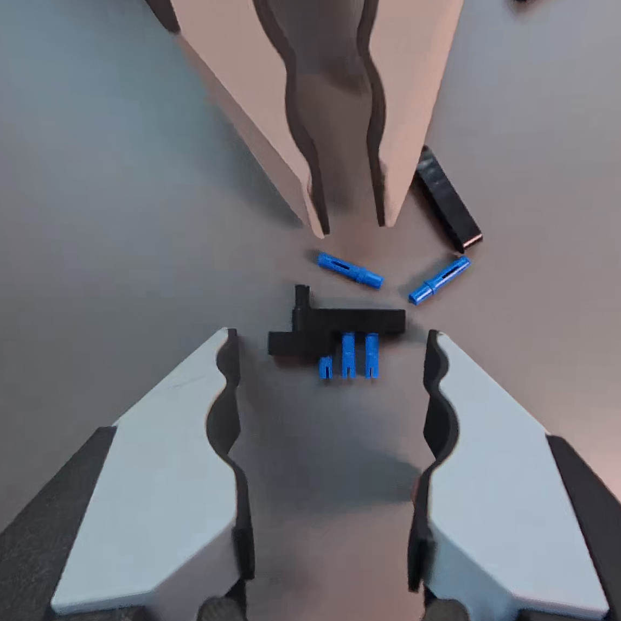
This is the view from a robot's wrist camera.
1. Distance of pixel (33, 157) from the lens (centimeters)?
Around 17 centimetres
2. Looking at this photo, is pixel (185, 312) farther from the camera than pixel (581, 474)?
Yes
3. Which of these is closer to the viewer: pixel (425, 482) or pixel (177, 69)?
Pixel (425, 482)
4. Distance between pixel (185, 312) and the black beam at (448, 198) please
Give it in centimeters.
Around 10 centimetres
